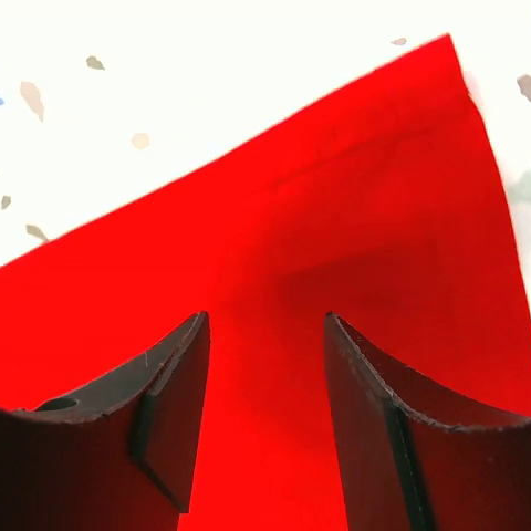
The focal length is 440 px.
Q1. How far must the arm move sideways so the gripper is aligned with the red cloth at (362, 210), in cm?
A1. right 3.3

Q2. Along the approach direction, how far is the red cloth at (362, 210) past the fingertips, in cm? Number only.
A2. 3.0

